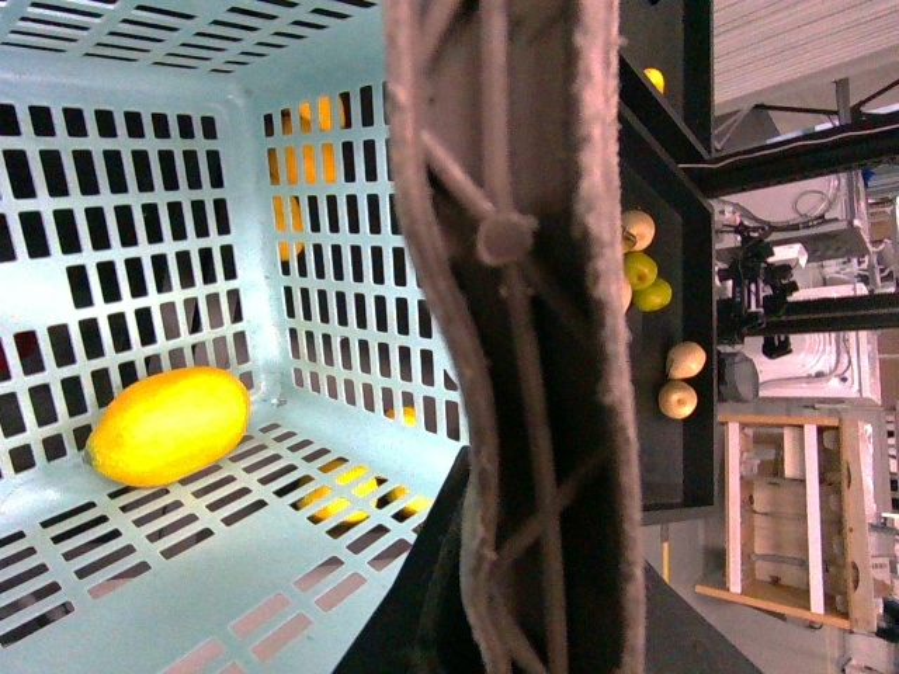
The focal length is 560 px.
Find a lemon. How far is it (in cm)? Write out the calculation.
Pixel: (170, 426)
Edge pixels: (147, 378), (191, 474)
Size in pixels = sqrt((191 - 147)^2 + (474 - 378)^2) = 106 px
Real size: about 5.5 cm
Distance = focal length * real size / size in pixels = 560 * 5.5 / 106 = 29.1 cm
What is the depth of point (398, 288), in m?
0.296
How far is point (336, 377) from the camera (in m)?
0.348
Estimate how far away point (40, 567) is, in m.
0.246
